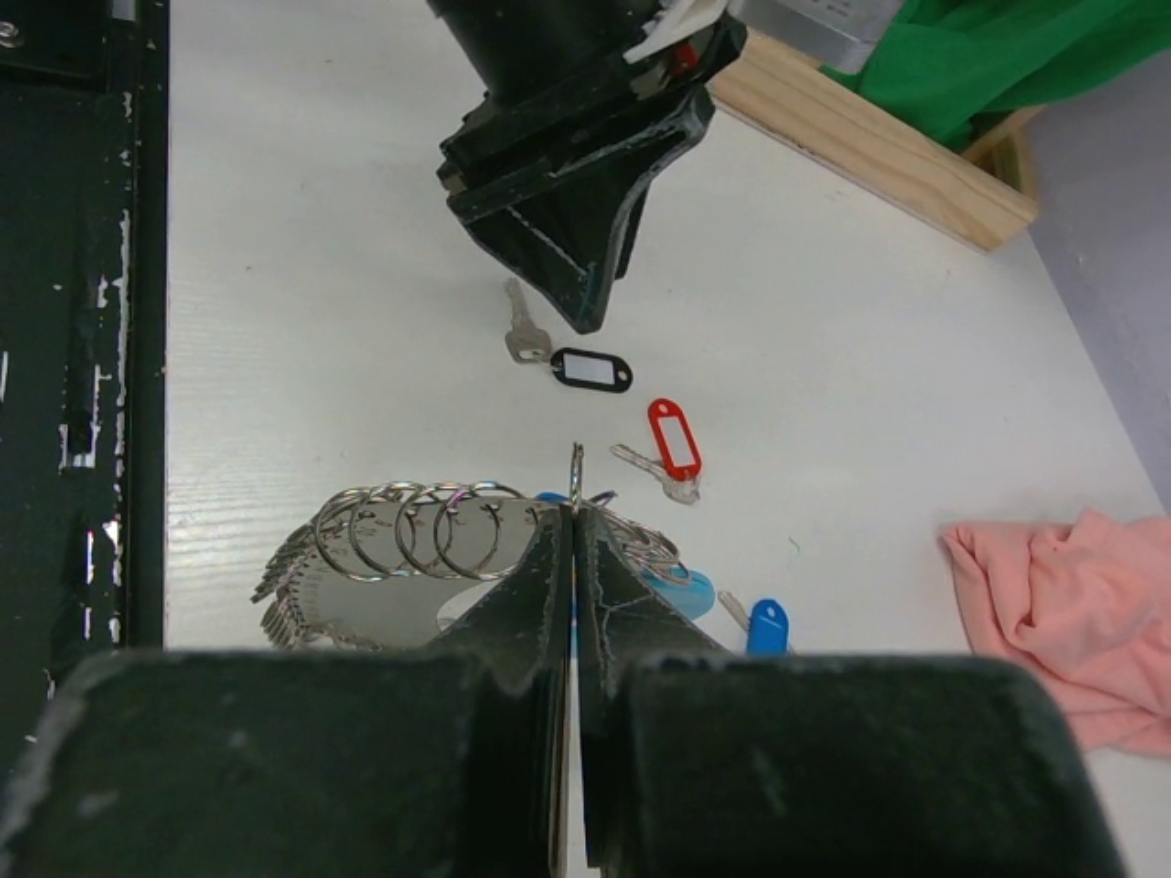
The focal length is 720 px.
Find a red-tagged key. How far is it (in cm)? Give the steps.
Position in the image: (668, 425)
Edges: (663, 399), (687, 480)
Apparent span = √((687 - 663)² + (480 - 399)²) = 84 px
Physical span ≈ 4.8 cm
Distance from the camera = focal length · physical span / apparent span = 720 · 4.8 / 84 = 41.1 cm
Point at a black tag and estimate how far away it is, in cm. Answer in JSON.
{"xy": [575, 366], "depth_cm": 38.0}
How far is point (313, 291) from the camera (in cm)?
33.7
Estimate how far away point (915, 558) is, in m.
0.43
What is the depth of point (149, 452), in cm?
28.0
